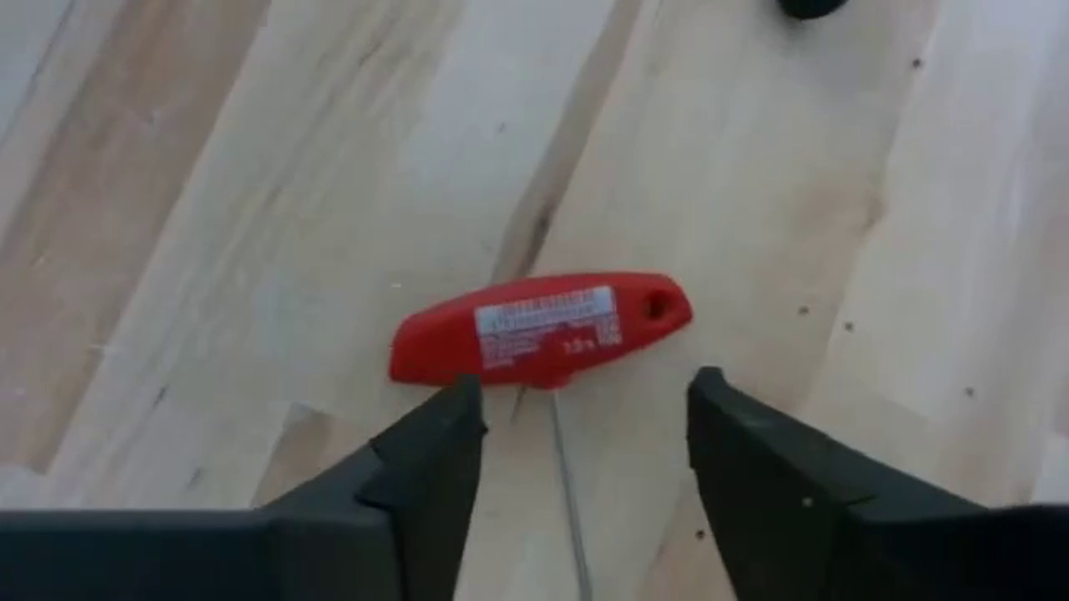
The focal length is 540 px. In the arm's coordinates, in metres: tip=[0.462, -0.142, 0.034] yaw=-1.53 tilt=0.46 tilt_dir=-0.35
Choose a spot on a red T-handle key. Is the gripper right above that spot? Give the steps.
Red T-handle key: at (540, 333)
Spot straight below the gripper: (555, 389)
Error right in the image ≈ -0.006 m
Error up in the image ≈ 0.014 m
Image right, in the arm's axes = (cos(yaw), sin(yaw)) = (cos(-1.53), sin(-1.53)) = (0.041, -0.999)
Image up, in the arm's axes = (-sin(yaw), cos(yaw)) = (0.999, 0.041)
Move = error right × image right + error up × image up = -0.006 × (0.041, -0.999) + 0.014 × (0.999, 0.041) = (0.014, 0.007) m
Goal = tip + move = (0.462, -0.142) + (0.014, 0.007) = (0.476, -0.135) m
Length of the move = √(0.014² + 0.007²) = 0.016 m
Lined up (within 0.02 m)? 0.016 < 0.02, so yes
